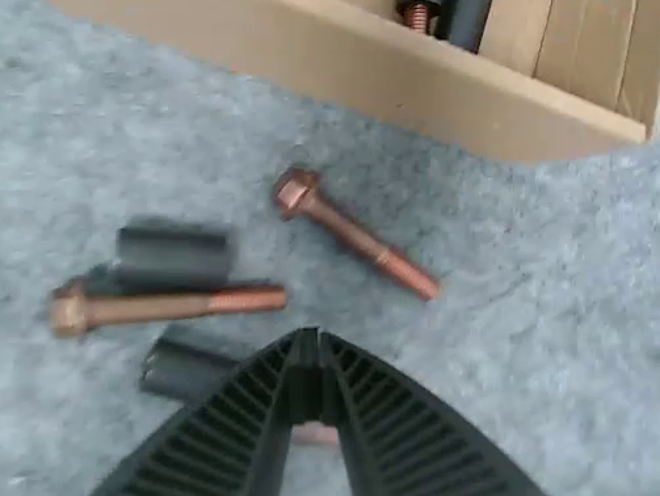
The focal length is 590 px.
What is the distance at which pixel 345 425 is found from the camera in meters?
0.11

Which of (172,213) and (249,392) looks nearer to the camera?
(249,392)

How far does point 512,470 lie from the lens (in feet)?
0.28

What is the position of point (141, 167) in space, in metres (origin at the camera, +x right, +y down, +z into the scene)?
(-0.063, -0.027, 0.202)

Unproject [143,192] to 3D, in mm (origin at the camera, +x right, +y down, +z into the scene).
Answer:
(-63, -19, 202)

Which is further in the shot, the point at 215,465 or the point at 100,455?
the point at 100,455

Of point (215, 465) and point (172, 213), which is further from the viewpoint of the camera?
point (172, 213)

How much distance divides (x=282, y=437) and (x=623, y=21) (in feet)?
0.63

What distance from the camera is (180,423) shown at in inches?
3.94

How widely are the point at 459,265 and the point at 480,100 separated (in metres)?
0.08

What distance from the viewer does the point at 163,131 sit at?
8.04 inches

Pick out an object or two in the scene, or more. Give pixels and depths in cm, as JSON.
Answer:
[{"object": "cardboard box", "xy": [332, 59], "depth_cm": 17.8}]

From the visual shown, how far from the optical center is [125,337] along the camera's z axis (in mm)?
200

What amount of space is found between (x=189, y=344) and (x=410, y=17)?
144 mm

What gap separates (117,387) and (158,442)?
4.49 inches

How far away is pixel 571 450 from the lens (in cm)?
25.8

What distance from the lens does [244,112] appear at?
0.21 meters

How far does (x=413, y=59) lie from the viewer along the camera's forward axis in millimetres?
163
